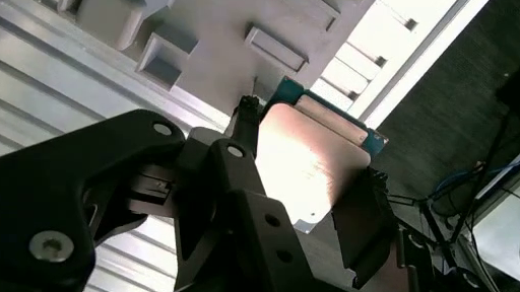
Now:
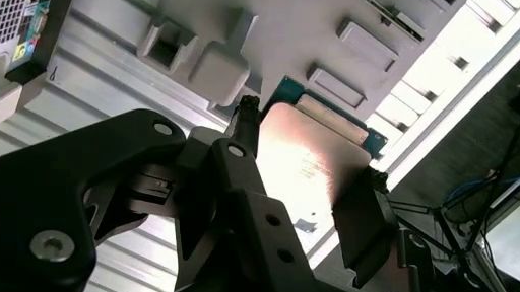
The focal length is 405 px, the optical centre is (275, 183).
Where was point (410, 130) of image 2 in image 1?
[360, 98]
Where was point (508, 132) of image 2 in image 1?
[495, 122]
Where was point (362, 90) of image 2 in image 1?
[304, 53]
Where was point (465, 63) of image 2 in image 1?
[414, 24]
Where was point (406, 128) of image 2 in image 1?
[356, 96]
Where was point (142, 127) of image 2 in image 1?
on the gripper
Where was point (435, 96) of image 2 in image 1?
[384, 61]
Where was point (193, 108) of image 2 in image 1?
[129, 75]
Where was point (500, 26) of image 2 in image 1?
out of view
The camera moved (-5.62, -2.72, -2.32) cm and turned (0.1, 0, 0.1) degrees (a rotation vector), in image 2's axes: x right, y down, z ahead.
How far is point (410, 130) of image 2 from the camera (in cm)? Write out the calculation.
In image 1: (360, 98)
Lens distortion: small
Without the rotation = (360, 98) rotated by (-0.1, 0, -0.1) degrees = (360, 99)
Shift in x = 360 - 410 = -50 px
Pixels from centre = 360 - 275 = 85 px
Depth = (focal length × move right - pixels from centre × move ahead) / shift = (405 × (-5.62) - 85 × (-2.32)) / (-50) = (-2276.1 - (-197.2)) / (-50) = -2078.9 / (-50) = 41.6 cm
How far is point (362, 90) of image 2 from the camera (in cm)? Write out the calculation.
In image 1: (304, 53)
Lens distortion: small
Without the rotation = (304, 53) rotated by (-0.1, 0, -0.1) degrees = (304, 54)
Shift in x = 304 - 362 = -58 px
Pixels from centre = 304 - 275 = 29 px
Depth = (focal length × move right - pixels from centre × move ahead) / shift = (405 × (-5.62) - 29 × (-2.32)) / (-58) = (-2276.1 - (-67.28)) / (-58) = -2208.82 / (-58) = 38.1 cm
